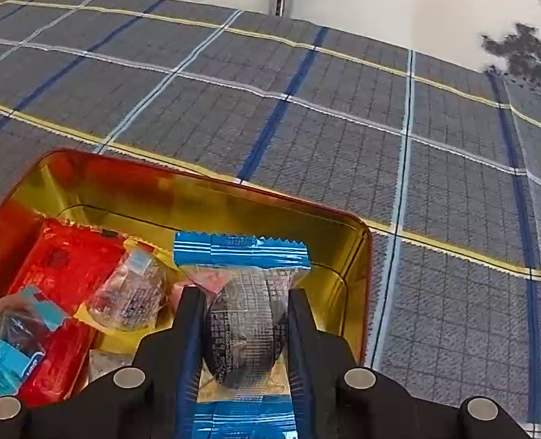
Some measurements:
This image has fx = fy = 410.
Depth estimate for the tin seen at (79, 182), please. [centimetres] 20.8
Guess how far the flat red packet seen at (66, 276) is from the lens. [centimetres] 19.0
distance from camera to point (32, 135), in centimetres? 27.4
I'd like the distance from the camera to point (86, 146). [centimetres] 27.3
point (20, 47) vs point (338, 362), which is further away point (20, 47)
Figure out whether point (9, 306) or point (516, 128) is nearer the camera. point (9, 306)
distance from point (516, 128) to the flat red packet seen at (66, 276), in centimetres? 40.5
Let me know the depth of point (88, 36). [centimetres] 38.6
